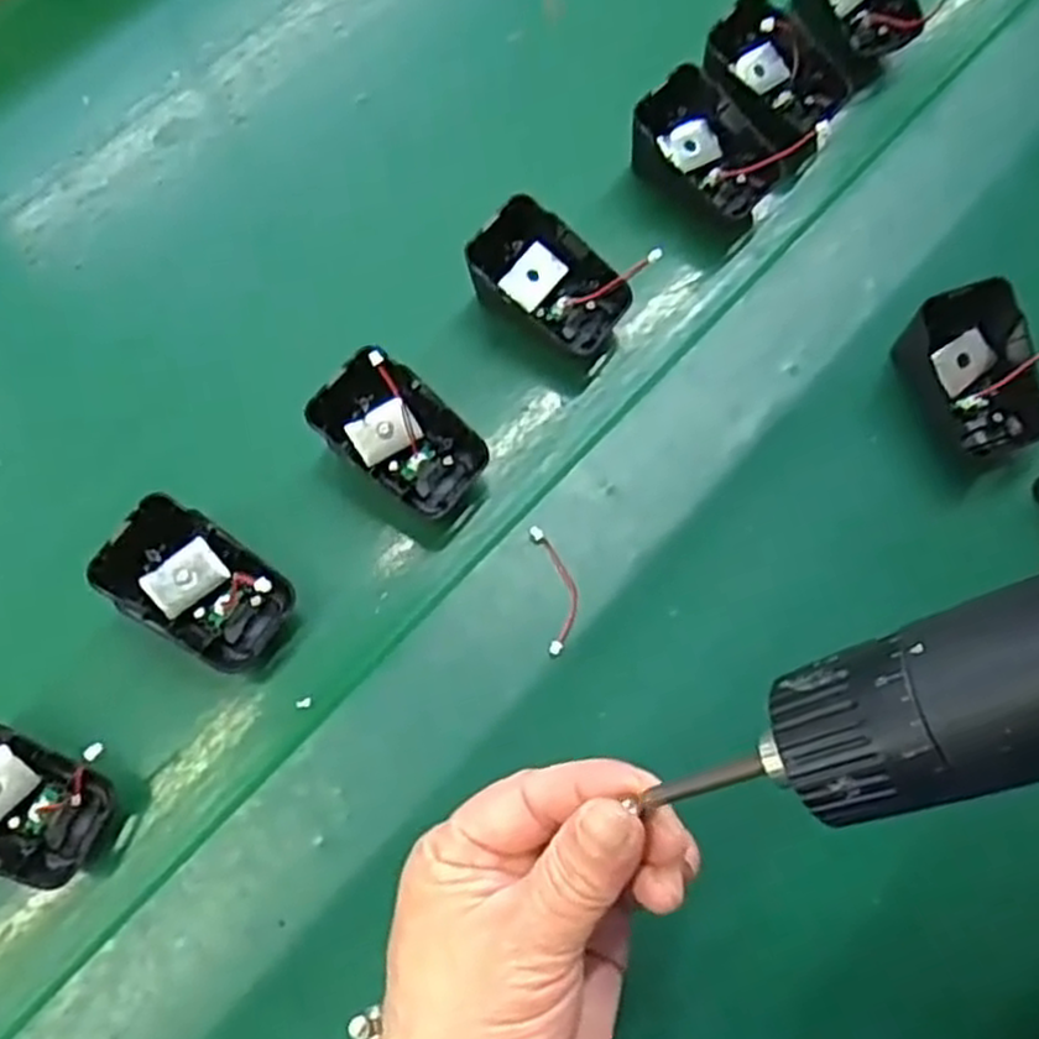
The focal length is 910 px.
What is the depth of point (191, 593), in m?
0.337
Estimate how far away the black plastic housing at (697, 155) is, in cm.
42.5
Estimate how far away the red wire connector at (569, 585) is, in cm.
36.5
